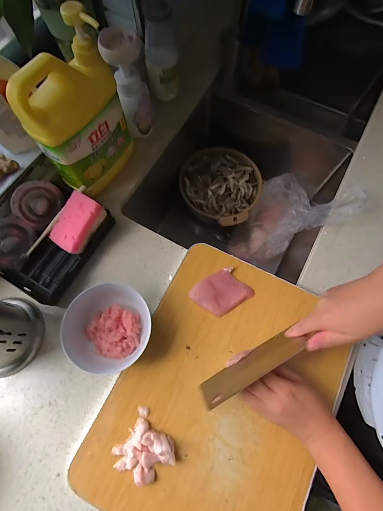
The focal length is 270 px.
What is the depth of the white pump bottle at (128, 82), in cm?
49.0
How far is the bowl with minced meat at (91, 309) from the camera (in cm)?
41.2
